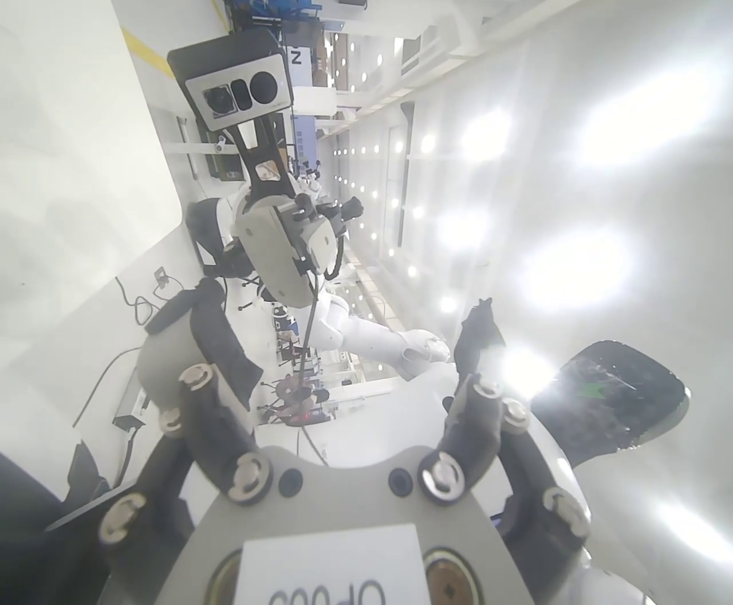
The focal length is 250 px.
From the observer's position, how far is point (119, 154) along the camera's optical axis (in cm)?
40.0

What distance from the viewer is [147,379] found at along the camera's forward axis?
79 mm

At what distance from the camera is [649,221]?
9.184 feet

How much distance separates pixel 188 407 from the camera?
0.074 metres

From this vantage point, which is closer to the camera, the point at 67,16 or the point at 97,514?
the point at 67,16

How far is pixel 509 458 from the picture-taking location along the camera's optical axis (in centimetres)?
7.6

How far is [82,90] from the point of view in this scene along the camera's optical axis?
338 mm

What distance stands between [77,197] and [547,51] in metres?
5.598

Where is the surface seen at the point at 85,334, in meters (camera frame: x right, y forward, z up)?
(-1.078, 1.029, -0.138)

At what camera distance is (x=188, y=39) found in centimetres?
248.9

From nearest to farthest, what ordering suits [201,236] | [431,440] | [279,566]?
[279,566]
[431,440]
[201,236]

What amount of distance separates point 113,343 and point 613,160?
493.6 cm

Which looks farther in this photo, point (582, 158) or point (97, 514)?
point (582, 158)

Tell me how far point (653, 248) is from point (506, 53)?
12.017ft

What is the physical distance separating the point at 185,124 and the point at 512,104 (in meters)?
4.585

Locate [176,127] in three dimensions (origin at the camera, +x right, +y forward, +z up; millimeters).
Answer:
(-1402, 2029, 1374)

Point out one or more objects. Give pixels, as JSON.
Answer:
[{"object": "thin dark zip tie", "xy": [306, 338]}]

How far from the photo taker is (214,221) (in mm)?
2030
